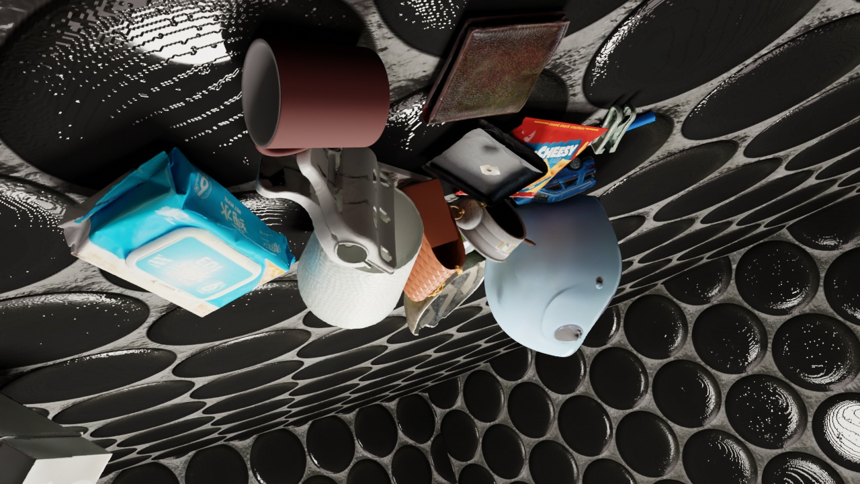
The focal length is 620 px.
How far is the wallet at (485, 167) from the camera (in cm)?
67.7
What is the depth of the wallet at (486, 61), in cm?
53.3
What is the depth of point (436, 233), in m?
0.733
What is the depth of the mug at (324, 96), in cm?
45.3
